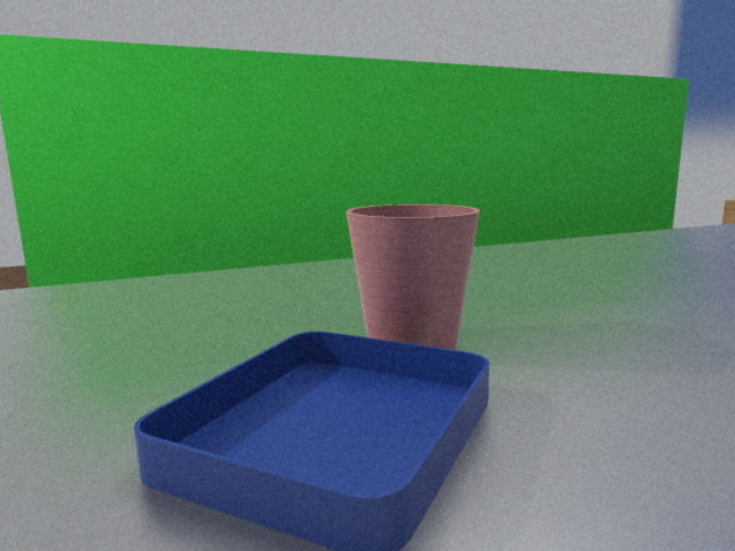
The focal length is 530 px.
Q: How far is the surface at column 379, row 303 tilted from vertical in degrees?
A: 8 deg
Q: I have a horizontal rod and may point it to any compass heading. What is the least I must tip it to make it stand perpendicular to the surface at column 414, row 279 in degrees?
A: 8 deg
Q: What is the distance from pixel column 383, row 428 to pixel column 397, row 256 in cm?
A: 10.5 cm
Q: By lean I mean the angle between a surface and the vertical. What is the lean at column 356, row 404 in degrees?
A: 90 deg
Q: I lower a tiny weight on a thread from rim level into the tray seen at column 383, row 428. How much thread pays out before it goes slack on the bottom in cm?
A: 2.0 cm
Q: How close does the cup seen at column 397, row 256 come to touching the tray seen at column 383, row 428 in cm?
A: 2.1 cm
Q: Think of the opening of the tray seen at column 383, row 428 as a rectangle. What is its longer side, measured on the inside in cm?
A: 13.3 cm
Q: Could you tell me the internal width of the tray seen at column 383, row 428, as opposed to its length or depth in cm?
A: 11.7 cm
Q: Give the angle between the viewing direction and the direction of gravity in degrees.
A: 77 deg
